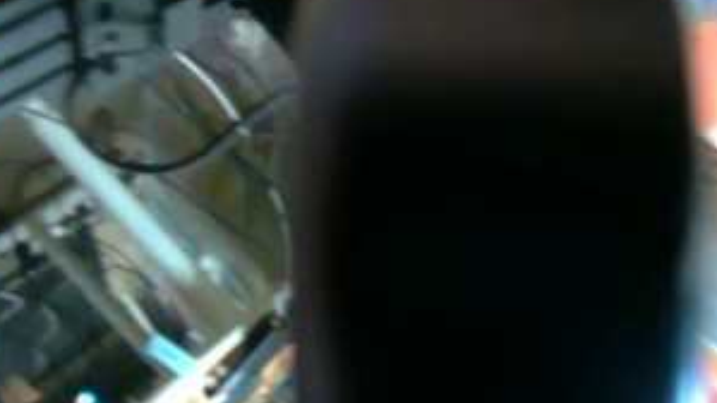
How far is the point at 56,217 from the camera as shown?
2.185 meters

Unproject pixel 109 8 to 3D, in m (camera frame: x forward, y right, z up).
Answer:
(0.332, -0.096, 0.075)

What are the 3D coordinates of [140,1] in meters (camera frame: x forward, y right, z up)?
(0.341, -0.087, 0.080)

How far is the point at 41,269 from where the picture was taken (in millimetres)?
2387

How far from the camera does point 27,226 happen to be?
2.162m

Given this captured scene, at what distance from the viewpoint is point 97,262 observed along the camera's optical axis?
2.223m

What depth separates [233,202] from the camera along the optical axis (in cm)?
169.7

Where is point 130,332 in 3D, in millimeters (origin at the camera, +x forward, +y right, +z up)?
(2185, -607, -359)

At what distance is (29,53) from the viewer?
0.325m

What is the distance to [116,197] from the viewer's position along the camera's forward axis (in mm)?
1599

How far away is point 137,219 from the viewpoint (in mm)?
1646

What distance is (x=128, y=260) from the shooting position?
221.6cm
